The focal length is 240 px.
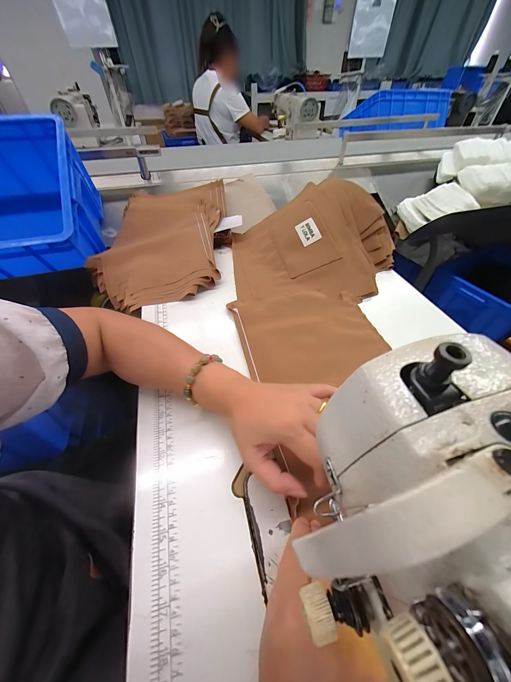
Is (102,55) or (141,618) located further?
(102,55)

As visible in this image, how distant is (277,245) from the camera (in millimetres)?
549

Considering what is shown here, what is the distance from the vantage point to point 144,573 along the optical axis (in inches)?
8.52

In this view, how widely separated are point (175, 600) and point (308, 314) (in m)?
0.394

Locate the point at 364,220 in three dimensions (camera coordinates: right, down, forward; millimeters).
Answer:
(233, -259, 518)

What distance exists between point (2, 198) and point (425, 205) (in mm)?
1287

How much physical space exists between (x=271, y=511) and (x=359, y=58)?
87.31 inches

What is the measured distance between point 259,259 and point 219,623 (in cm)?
54.8

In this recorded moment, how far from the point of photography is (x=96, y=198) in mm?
682

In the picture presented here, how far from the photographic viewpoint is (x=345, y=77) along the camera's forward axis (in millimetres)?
1489

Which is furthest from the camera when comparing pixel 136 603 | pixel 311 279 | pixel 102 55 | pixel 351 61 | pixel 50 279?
pixel 351 61

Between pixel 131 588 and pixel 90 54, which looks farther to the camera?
pixel 90 54

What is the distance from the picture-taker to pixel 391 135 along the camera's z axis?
905mm

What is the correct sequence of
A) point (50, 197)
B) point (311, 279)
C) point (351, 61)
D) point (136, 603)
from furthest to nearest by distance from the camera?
point (351, 61) → point (50, 197) → point (311, 279) → point (136, 603)

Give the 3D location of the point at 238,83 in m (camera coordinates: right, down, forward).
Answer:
(-0.108, -1.656, 1.553)

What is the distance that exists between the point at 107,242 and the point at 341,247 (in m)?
0.651

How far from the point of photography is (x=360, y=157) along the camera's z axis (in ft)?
3.115

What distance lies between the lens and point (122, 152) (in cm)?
72.3

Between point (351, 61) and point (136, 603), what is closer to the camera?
point (136, 603)

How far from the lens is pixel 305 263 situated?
1.667 ft

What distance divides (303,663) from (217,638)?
9.2 centimetres

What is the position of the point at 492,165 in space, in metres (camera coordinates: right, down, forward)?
(0.787, -0.583, 0.802)

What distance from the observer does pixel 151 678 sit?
0.588 feet
